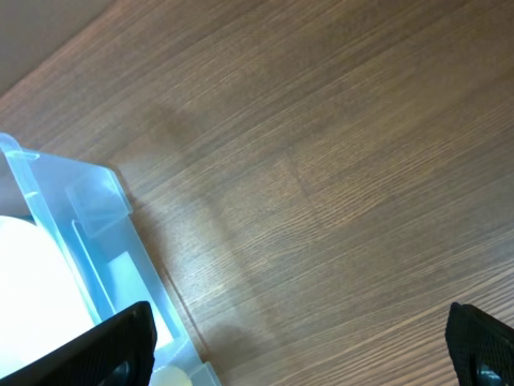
gripper advance to level with the container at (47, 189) (centimeters) ... 21.6
the container side relative to gripper (left/right) ... left
